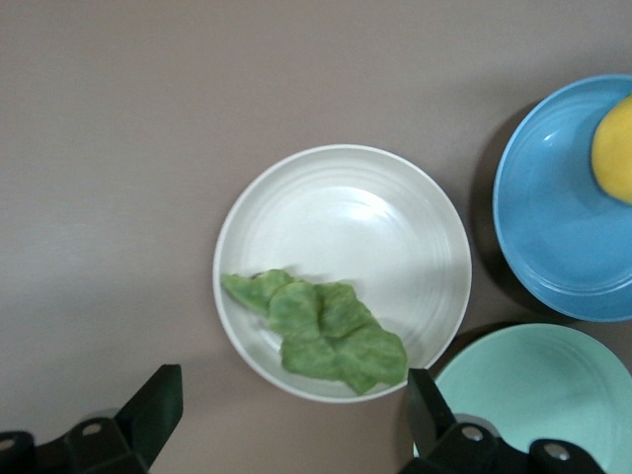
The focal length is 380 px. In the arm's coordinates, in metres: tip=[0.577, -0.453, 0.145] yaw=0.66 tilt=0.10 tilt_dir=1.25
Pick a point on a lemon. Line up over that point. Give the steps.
Lemon: at (610, 158)
Where the gripper would land: (292, 322)
Gap right in the picture ≈ 0.254 m
Gap up in the picture ≈ 0.118 m
Picture right, in the arm's axes = (cos(yaw), sin(yaw)) = (cos(0.66), sin(0.66)) = (0.790, 0.613)
Picture up, in the arm's axes = (-sin(yaw), cos(yaw)) = (-0.613, 0.790)
Move = gap right × picture right + gap up × picture up = 0.254 × (0.790, 0.613) + 0.118 × (-0.613, 0.790) = (0.128, 0.249) m
Target = tip + move = (0.577, -0.453) + (0.128, 0.249) = (0.705, -0.204) m
Length of the move = √(0.128² + 0.249²) = 0.280 m
Lined up already (within 0.02 m)? 0.280 ≥ 0.02, so no
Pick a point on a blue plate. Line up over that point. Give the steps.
Blue plate: at (563, 231)
Where the gripper would land: (292, 322)
Gap right in the picture ≈ 0.233 m
Gap up in the picture ≈ 0.061 m
Picture right, in the arm's axes = (cos(yaw), sin(yaw)) = (cos(0.66), sin(0.66)) = (0.790, 0.613)
Picture up, in the arm's axes = (-sin(yaw), cos(yaw)) = (-0.613, 0.790)
Move = gap right × picture right + gap up × picture up = 0.233 × (0.790, 0.613) + 0.061 × (-0.613, 0.790) = (0.147, 0.191) m
Target = tip + move = (0.577, -0.453) + (0.147, 0.191) = (0.724, -0.262) m
Length of the move = √(0.147² + 0.191²) = 0.241 m
Lined up already (within 0.02 m)? 0.241 ≥ 0.02, so no
